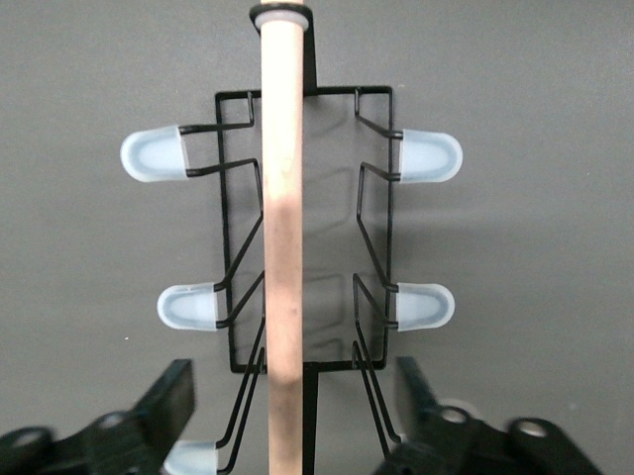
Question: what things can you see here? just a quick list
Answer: wooden rod, black wire rack, pale tips, black gripper fingers, grey surface

Question: Distance from the pale-blue pegs @ column 152, row 156 to the spot at pixel column 619, row 135?
Answer: 33.3 centimeters

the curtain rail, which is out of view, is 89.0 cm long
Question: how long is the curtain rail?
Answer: the curtain rail is 89.0 cm long.

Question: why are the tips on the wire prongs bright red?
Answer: they're not red, they're whitish pale blue

Question: the depth at the pale-blue pegs @ column 152, row 156?
Answer: 14.3 centimeters

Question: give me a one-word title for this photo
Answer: rack

